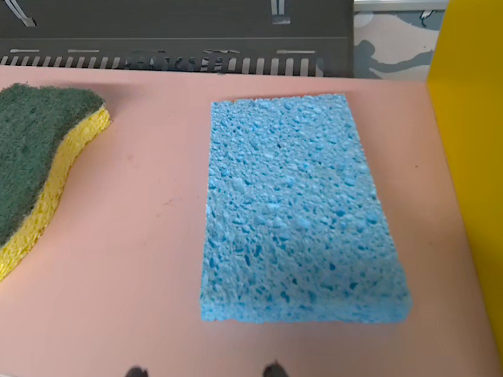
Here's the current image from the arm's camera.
Input: How wide does the hand have to open to take the light blue sponge? Round it.
Output: about 7cm
Input: please estimate depth for the light blue sponge
Round it.
Output: about 15cm
